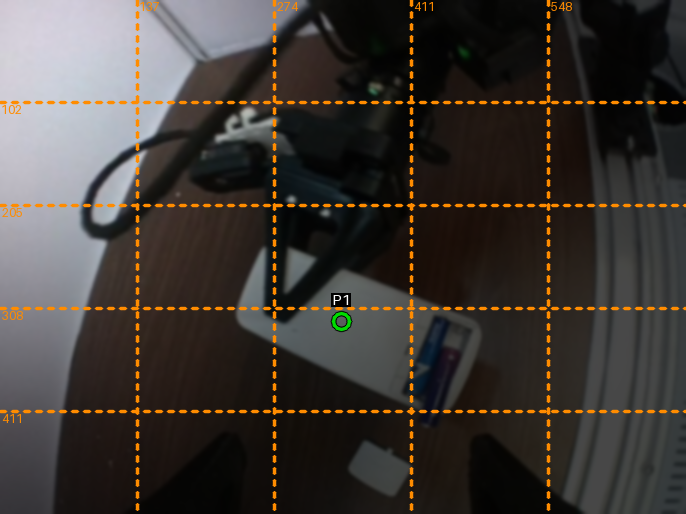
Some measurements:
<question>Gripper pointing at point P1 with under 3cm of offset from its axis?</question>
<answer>yes</answer>
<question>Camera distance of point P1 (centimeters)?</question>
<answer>The camera is 18.8cm from point P1.</answer>
